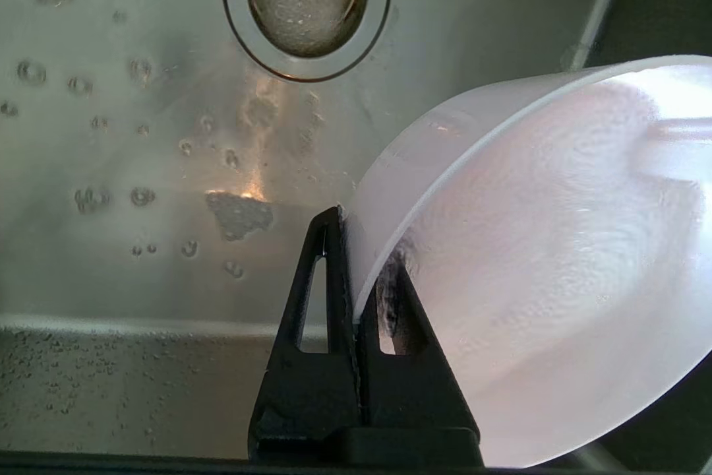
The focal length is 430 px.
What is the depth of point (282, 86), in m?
0.299
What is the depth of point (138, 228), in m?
0.311
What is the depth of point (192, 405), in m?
0.296
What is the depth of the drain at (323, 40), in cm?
29.9
